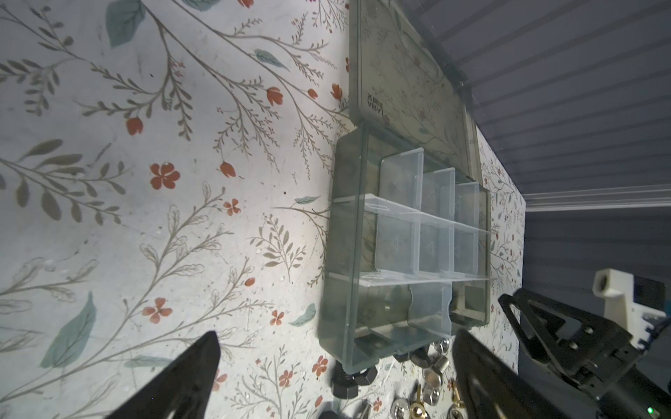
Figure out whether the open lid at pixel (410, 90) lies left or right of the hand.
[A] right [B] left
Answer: A
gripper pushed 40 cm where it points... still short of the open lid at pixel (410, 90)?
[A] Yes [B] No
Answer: B
